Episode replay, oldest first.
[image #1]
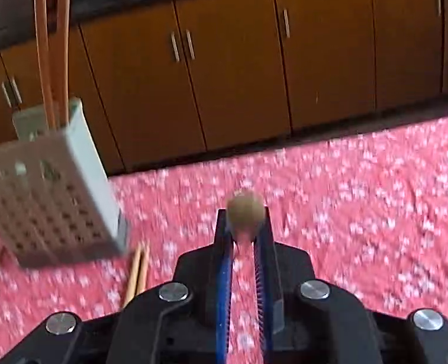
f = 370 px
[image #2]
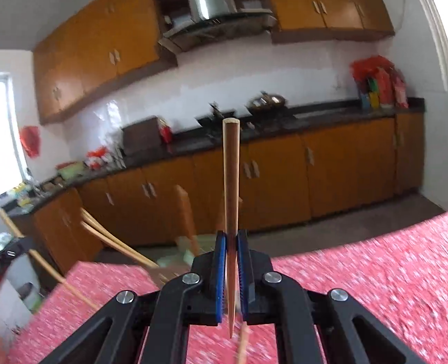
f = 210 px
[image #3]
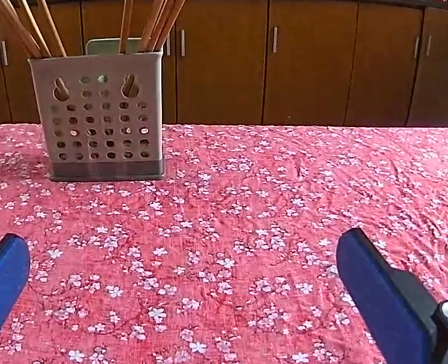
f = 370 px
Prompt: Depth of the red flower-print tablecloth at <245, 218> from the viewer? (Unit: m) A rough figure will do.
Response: 0.4

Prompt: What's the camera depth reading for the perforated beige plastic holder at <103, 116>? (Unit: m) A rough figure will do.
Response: 0.4

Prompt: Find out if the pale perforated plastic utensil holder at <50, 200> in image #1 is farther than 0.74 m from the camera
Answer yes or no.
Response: no

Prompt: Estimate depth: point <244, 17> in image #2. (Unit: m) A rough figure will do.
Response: 1.2

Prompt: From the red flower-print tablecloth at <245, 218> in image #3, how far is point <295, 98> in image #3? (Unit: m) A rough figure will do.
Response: 1.4

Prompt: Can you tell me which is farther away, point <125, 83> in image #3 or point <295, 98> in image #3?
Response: point <295, 98> in image #3

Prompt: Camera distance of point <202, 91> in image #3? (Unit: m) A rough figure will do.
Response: 1.5

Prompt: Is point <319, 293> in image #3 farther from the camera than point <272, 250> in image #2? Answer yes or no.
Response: no

